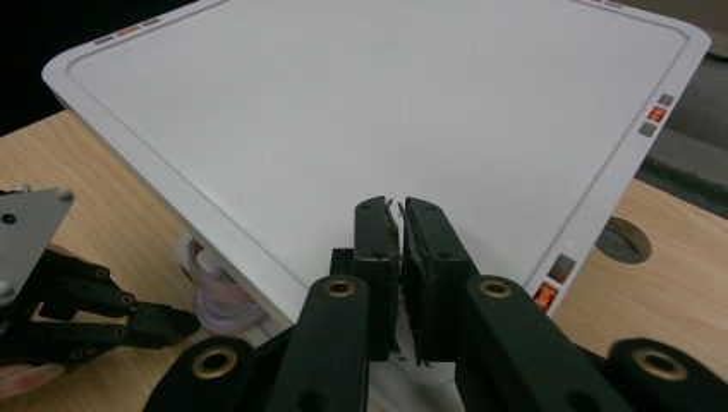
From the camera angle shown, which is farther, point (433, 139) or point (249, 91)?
point (249, 91)

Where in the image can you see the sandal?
(213, 287)

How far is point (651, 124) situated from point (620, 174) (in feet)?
0.11

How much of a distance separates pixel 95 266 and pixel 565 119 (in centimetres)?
26.4

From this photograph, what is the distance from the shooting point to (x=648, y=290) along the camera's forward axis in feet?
0.94

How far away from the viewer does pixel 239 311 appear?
266mm

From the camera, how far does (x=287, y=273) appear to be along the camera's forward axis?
0.343 feet

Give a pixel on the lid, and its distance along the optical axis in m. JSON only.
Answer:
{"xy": [387, 103], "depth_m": 0.160}

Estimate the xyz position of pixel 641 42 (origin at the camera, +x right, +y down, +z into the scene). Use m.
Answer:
(0.142, -0.084, 0.190)

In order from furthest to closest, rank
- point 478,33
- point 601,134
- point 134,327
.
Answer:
point 134,327 → point 478,33 → point 601,134

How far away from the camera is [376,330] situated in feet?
0.25

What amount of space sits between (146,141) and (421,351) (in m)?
0.13

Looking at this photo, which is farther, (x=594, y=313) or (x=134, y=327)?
(x=594, y=313)

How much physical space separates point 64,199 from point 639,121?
0.26 meters

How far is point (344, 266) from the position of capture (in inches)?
3.33

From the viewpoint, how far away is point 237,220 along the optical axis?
120mm

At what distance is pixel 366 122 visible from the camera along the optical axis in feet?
0.50

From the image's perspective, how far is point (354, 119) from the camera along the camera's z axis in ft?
0.51

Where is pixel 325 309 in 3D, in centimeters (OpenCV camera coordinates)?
(-0.6, 1.8, 6.3)
